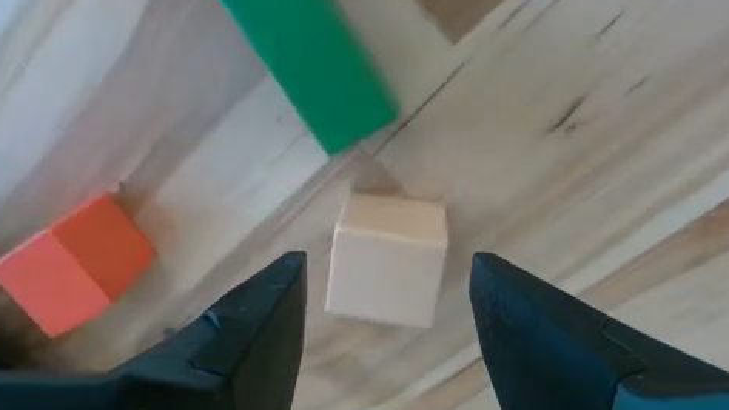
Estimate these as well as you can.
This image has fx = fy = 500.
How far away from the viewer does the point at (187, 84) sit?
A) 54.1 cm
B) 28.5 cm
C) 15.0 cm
C
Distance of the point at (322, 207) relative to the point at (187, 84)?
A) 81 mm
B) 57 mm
B
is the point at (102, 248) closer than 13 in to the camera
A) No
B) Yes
B
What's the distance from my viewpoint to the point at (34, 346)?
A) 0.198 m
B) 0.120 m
A
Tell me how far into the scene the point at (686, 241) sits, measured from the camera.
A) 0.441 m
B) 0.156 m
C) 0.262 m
B
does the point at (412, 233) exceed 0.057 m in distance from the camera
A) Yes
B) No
A
